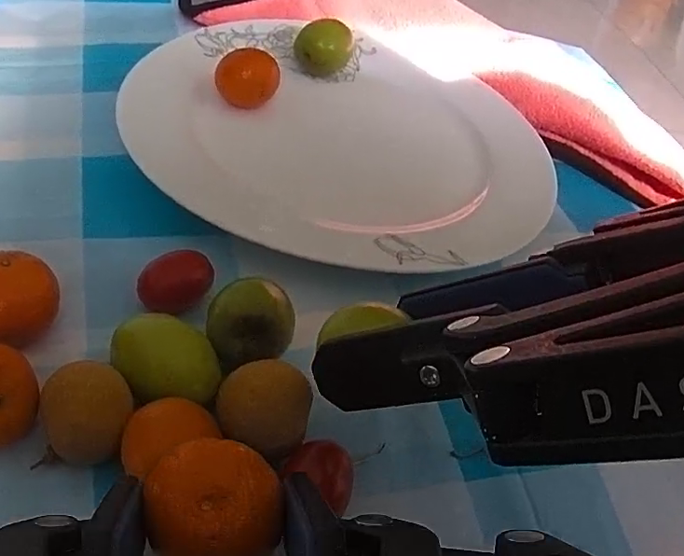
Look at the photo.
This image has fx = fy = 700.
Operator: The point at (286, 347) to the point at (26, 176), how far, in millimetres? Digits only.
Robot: 139
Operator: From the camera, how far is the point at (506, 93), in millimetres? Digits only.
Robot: 370
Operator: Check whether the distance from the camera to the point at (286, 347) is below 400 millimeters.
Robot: Yes.
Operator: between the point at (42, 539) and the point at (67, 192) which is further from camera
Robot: point at (67, 192)
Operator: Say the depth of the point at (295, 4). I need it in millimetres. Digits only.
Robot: 403
